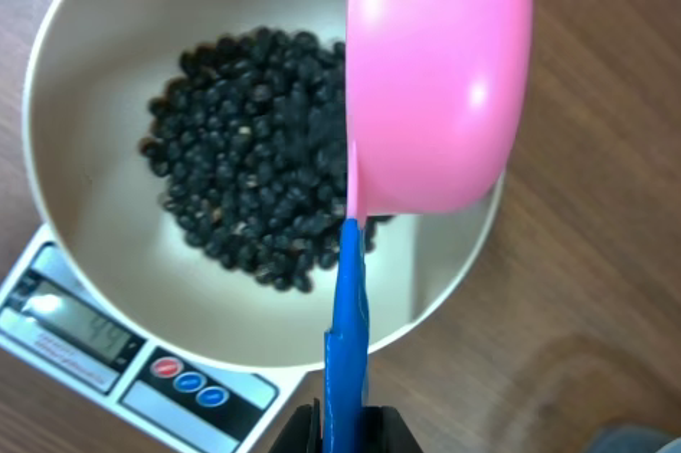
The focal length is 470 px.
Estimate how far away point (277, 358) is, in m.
0.176
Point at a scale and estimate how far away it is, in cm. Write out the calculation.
Location: (202, 407)
Endpoints: (4, 279), (266, 426)
Apparent span = sqrt((266 - 4)^2 + (426 - 279)^2) = 300 px
Actual span: about 15.3 cm
Depth = focal length * actual span / apparent span = 470 * 15.3 / 300 = 24.0 cm
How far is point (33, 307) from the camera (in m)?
0.233
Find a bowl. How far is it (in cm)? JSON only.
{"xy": [241, 325], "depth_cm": 19.9}
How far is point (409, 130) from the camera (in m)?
0.106
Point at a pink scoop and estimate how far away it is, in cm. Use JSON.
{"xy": [451, 138], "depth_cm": 10.6}
